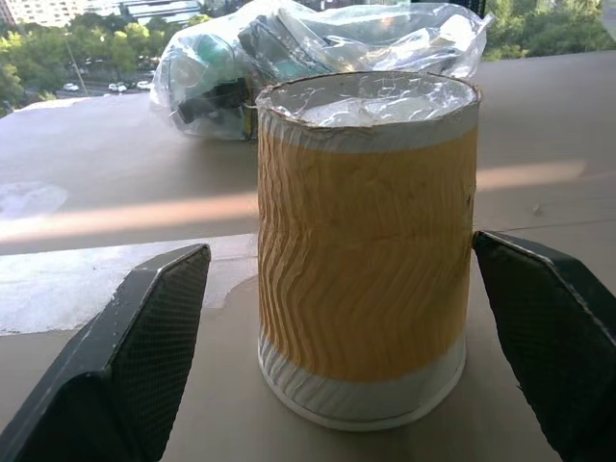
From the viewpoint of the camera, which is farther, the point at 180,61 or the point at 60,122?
the point at 60,122

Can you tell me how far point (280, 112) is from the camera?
0.086m

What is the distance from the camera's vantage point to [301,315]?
0.319 feet

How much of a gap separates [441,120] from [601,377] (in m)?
0.053

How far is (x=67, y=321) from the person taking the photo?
15.4 cm

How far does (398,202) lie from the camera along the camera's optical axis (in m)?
0.081

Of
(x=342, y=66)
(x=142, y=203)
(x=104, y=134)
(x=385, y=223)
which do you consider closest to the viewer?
(x=385, y=223)

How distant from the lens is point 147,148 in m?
0.331

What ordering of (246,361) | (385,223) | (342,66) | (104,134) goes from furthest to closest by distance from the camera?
(104,134) > (342,66) > (246,361) > (385,223)

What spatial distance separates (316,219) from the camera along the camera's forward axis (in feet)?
0.279

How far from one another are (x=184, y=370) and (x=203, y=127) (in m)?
0.254

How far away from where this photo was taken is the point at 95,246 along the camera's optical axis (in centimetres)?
20.2

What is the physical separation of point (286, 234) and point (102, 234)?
0.539ft

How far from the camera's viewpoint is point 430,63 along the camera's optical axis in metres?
0.309

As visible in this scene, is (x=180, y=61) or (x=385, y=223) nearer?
(x=385, y=223)

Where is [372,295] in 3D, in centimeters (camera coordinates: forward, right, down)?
(8.9, 1.5, 1.5)

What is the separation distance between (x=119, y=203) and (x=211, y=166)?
0.073 meters

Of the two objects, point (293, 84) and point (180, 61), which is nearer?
point (293, 84)

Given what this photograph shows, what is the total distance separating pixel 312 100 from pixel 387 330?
0.200 ft

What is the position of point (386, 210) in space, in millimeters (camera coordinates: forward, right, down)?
(81, 16, -5)

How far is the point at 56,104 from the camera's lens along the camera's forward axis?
1.608 feet

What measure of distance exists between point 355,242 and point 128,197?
0.215 m

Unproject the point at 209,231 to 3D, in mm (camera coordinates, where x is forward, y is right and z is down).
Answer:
(210, -55, 0)
